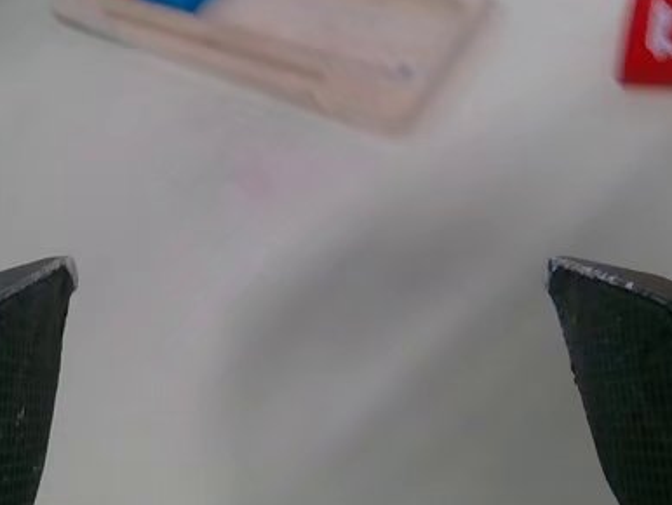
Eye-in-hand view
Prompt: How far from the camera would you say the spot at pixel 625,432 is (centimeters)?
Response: Roughly 8.7 cm from the viewpoint.

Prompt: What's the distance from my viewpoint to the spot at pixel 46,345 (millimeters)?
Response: Roughly 85 mm from the viewpoint.

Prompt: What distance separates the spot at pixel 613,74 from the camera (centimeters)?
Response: 18.5 cm.

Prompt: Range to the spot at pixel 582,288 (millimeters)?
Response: 98 mm, roughly.

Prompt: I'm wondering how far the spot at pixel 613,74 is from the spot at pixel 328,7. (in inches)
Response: The distance is about 3.7 in.

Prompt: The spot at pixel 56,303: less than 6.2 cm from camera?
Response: no

